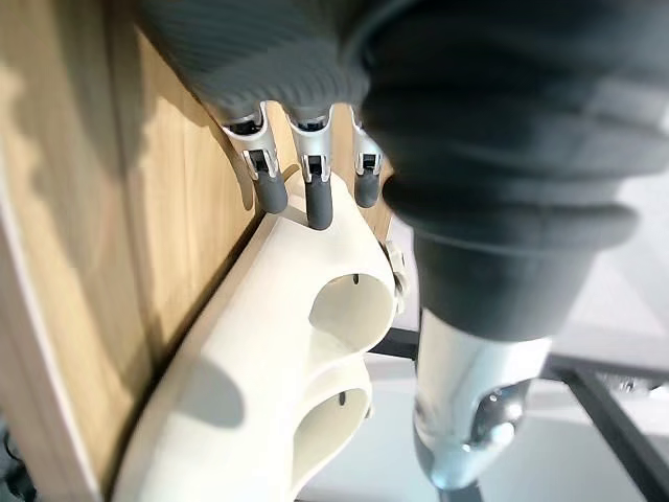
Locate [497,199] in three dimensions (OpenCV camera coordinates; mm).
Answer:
(21, -8, 44)

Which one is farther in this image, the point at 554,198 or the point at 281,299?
the point at 281,299

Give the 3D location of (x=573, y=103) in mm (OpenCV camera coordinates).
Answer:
(28, -19, 38)

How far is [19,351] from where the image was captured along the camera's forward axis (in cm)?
4.3

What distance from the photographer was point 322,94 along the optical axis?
0.217 ft

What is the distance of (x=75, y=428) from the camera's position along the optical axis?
46 mm

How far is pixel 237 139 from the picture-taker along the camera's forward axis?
106 mm

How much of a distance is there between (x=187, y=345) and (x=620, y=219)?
9.8 centimetres

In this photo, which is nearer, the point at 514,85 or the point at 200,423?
the point at 514,85

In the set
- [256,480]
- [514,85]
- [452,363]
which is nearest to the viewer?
[514,85]

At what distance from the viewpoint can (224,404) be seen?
0.083 m

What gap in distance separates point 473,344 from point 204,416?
0.066 m

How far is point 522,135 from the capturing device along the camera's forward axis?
0.040 m

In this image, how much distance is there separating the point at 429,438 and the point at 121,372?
0.068 m

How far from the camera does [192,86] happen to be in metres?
0.063

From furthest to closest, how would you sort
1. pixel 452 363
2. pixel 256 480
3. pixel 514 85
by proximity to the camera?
pixel 256 480 > pixel 452 363 > pixel 514 85

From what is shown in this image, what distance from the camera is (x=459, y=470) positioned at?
0.070 m

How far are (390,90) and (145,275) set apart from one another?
0.214ft

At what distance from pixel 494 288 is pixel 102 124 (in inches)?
2.71

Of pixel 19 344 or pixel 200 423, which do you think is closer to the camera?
pixel 19 344

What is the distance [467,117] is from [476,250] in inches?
0.74

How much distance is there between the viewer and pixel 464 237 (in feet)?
0.155

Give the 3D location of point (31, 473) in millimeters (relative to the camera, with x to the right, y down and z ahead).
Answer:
(-48, 33, 47)
